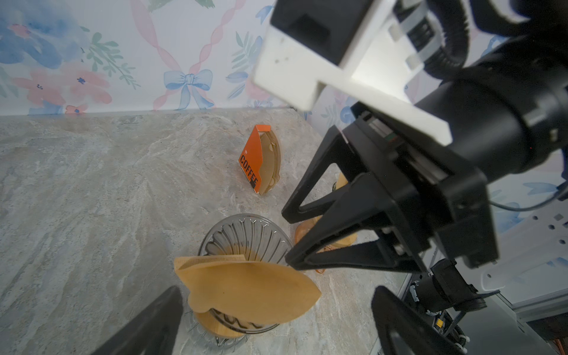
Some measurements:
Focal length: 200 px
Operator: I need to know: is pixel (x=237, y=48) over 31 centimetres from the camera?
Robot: yep
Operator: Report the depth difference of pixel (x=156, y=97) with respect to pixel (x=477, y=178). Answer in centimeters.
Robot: Depth difference is 48.7 centimetres.
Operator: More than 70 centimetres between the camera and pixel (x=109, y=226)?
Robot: nope
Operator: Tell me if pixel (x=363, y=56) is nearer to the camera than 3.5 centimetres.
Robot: nope
